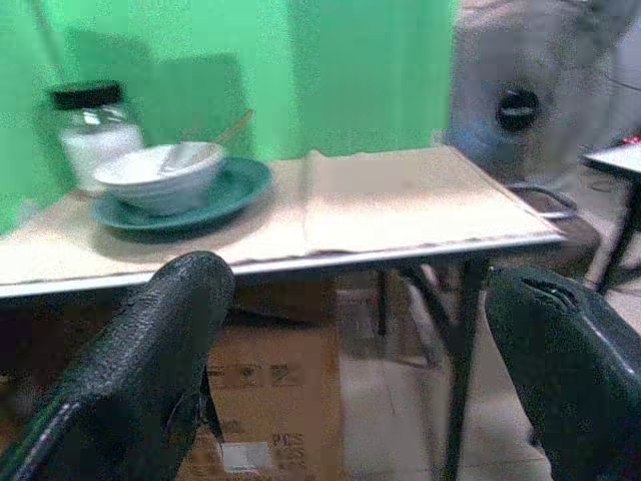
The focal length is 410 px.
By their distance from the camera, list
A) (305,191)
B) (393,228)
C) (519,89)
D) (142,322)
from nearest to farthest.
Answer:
(142,322) < (393,228) < (305,191) < (519,89)

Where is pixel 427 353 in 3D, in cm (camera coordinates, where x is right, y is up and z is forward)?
(29.5, -31.8, 115.4)

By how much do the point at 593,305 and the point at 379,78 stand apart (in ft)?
2.11

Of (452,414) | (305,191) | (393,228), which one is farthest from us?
(452,414)

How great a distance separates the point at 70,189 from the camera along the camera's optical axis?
642mm

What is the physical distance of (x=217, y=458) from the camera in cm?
78.3

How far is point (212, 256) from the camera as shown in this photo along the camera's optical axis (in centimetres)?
9.3

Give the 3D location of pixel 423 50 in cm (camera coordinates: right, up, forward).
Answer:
(15.8, 29.5, 63.9)

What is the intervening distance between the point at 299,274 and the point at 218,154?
20.9cm

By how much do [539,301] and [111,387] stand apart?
0.07 metres

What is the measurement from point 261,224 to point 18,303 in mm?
267

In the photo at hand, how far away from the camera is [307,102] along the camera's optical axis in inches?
26.30

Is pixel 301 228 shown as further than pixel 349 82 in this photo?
No

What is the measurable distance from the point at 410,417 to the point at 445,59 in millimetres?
801

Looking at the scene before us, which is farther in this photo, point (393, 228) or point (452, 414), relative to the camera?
point (452, 414)

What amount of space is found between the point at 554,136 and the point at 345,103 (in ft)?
2.00

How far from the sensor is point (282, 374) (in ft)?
2.21

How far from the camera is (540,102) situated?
35.90 inches

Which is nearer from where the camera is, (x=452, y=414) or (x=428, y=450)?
(x=452, y=414)

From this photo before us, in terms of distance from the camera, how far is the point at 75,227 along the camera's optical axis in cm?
53.9

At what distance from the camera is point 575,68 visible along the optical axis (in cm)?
90.6

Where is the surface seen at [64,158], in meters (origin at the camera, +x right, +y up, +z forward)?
(-0.397, 0.125, 0.633)

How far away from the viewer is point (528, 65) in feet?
2.94
